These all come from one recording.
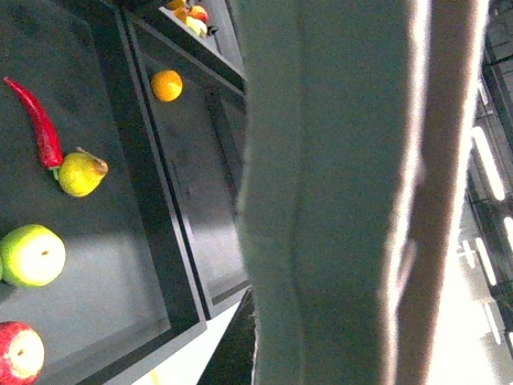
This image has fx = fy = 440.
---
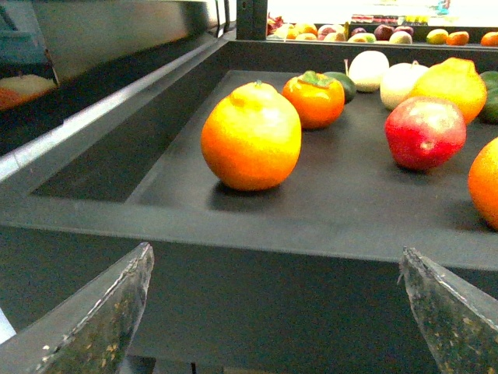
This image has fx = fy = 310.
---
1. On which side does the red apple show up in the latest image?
Right.
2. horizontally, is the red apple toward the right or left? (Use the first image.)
Left.
